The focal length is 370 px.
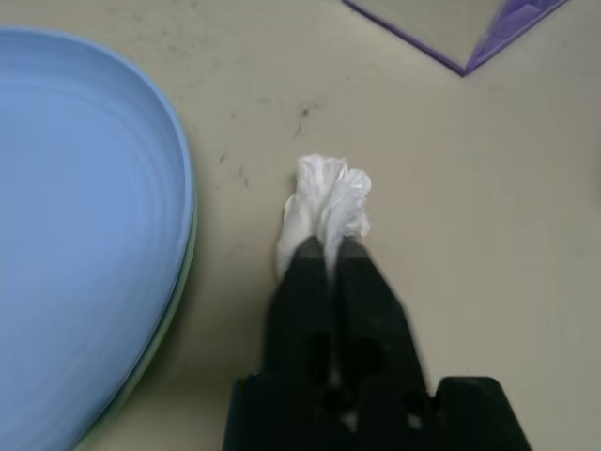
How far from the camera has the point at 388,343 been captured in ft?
0.258

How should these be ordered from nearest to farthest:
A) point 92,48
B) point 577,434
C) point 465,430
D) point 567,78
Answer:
point 465,430 < point 577,434 < point 92,48 < point 567,78

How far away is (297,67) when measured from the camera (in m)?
0.198

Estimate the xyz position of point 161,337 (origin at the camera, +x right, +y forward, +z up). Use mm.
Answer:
(-48, 126, -38)

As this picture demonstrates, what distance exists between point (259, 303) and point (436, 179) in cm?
9.4

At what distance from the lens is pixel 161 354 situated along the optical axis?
129 millimetres

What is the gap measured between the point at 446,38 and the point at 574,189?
107 millimetres

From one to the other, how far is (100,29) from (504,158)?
0.232m

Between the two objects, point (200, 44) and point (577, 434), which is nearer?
point (577, 434)

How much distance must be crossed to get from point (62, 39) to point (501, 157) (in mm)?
203

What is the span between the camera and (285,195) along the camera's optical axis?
0.159m

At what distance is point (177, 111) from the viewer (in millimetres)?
183

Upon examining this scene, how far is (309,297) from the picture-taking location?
93mm

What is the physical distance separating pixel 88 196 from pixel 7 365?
63mm

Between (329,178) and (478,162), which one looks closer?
(329,178)

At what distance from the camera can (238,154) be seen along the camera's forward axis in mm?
170

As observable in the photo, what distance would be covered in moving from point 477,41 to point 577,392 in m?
0.177

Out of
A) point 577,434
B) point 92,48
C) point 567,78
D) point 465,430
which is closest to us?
point 465,430

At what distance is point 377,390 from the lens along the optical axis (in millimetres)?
61

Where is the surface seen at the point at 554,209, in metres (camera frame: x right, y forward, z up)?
(0.109, 0.156, 0.008)

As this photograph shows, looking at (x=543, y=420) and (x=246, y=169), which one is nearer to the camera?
(x=543, y=420)

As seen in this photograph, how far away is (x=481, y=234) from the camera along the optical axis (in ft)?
0.494

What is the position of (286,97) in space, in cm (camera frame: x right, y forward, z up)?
(-0.7, 18.8, 6.6)
